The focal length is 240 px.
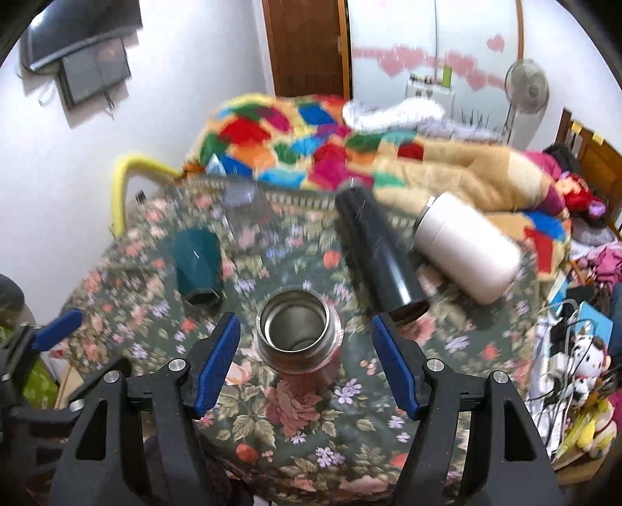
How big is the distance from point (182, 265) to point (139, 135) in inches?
51.68

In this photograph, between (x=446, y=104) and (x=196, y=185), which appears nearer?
(x=196, y=185)

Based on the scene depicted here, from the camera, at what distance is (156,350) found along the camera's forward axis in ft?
0.842

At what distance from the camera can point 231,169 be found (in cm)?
60.4

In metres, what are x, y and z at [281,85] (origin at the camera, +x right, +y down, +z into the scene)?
(-0.257, -1.978, 2.257)

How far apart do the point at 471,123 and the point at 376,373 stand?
217.6 cm

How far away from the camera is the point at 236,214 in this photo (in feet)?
1.004

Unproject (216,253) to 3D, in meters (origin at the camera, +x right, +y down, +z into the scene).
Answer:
(-0.114, -0.006, 0.301)

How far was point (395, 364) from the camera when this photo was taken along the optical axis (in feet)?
0.267

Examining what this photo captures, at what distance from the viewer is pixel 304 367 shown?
0.436ft

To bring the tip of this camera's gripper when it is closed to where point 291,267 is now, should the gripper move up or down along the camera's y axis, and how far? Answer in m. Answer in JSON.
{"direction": "up", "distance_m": 0.023}

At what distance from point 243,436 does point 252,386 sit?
0.058 m

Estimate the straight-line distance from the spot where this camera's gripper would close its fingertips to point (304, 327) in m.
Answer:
0.018

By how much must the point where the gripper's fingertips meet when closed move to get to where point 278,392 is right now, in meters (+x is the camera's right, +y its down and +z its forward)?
(-0.026, 0.101, 0.088)

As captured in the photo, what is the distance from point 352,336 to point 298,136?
75.2cm

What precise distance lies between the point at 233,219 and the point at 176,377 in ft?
0.878

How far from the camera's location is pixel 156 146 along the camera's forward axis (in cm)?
118.0

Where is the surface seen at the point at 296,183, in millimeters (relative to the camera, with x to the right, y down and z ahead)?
(-17, -182, 578)

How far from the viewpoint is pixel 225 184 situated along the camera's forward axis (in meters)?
0.574

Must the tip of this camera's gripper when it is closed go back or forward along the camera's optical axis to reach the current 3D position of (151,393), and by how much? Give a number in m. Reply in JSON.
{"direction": "back", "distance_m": 0.070}

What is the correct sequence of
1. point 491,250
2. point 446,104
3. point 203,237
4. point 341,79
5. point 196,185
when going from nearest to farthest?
point 491,250
point 203,237
point 196,185
point 446,104
point 341,79

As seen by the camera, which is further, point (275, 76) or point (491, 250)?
point (275, 76)

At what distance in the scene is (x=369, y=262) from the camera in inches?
9.73

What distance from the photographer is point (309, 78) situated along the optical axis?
83.21 inches

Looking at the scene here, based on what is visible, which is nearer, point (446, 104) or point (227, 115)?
point (227, 115)

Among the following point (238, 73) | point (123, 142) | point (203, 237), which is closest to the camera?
point (203, 237)

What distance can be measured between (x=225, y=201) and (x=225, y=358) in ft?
0.831
